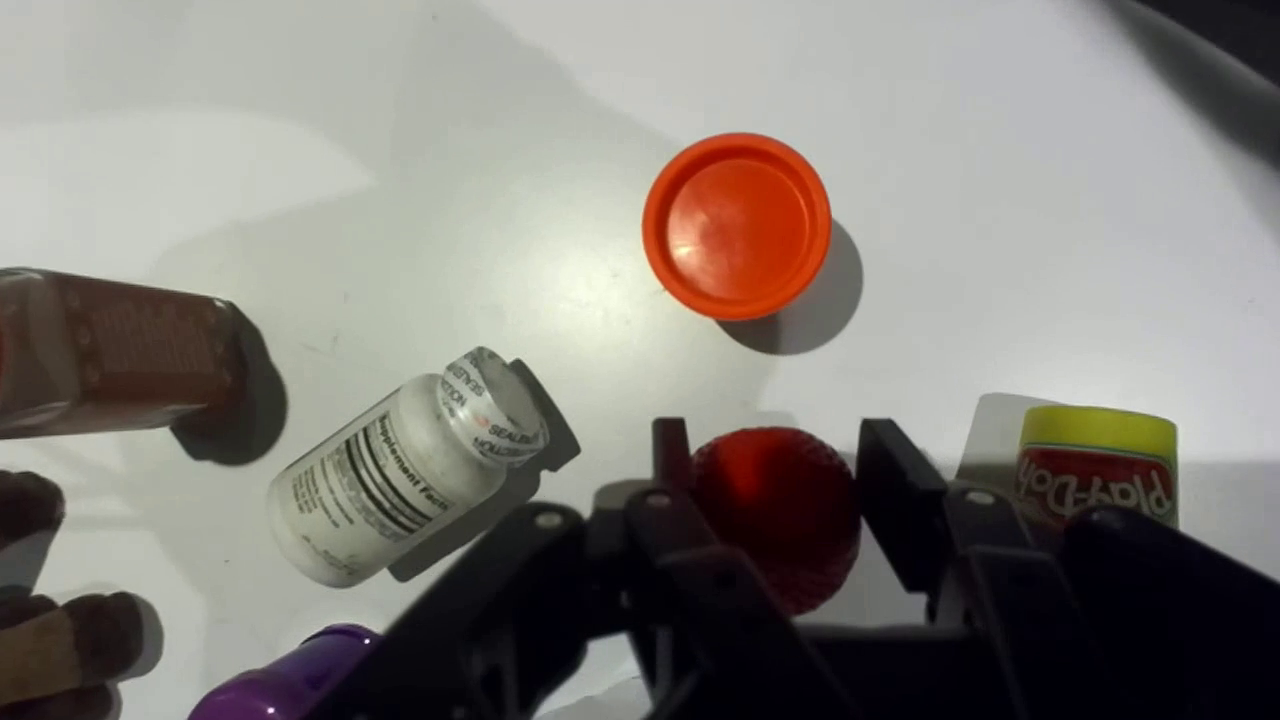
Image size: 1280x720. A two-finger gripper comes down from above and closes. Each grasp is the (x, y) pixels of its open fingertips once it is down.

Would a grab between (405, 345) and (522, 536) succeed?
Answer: Yes

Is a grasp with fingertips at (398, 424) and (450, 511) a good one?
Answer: No

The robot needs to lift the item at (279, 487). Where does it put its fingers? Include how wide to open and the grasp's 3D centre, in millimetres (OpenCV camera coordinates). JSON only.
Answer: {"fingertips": [[379, 383], [481, 546]], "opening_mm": 66, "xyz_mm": [-72, 33, 247]}

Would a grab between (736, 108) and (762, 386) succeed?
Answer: Yes

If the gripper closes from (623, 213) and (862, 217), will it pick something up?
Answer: Yes

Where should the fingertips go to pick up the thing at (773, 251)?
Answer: [[623, 274], [860, 219]]

